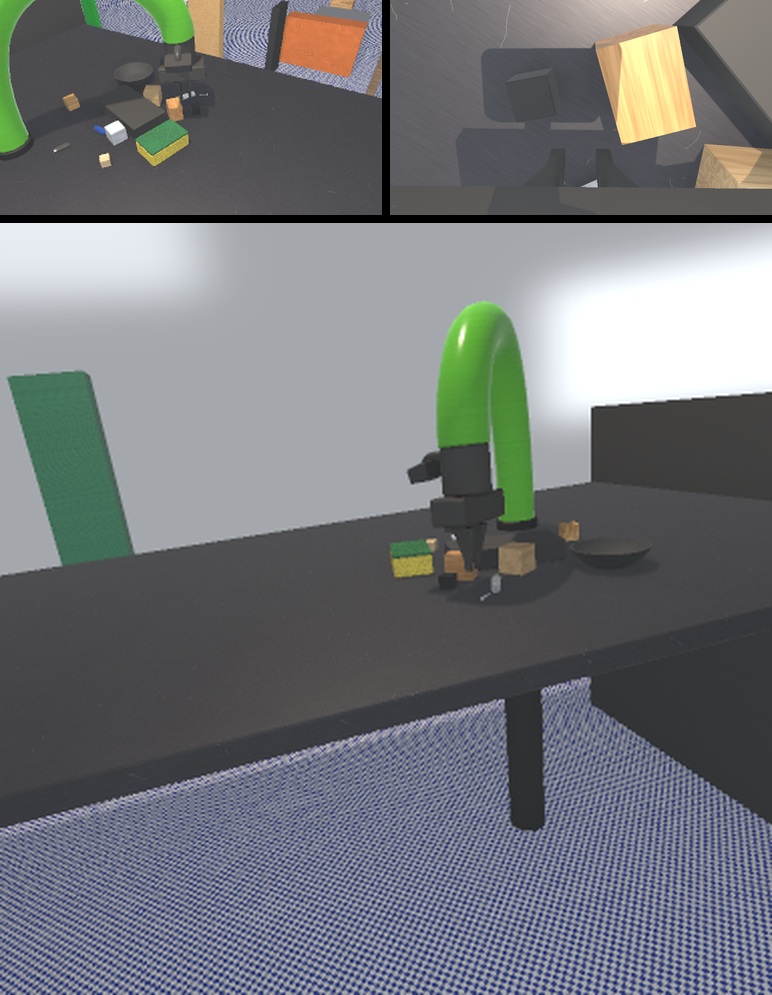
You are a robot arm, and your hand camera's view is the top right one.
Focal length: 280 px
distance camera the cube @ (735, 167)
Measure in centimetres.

About 15 centimetres.

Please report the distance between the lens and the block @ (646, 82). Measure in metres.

0.12 metres or so.

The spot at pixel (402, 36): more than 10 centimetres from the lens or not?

yep

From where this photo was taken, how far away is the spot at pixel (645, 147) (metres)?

Its depth is about 0.17 metres.

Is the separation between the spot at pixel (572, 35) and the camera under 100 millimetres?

nope

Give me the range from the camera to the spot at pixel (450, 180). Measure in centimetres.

Roughly 19 centimetres.

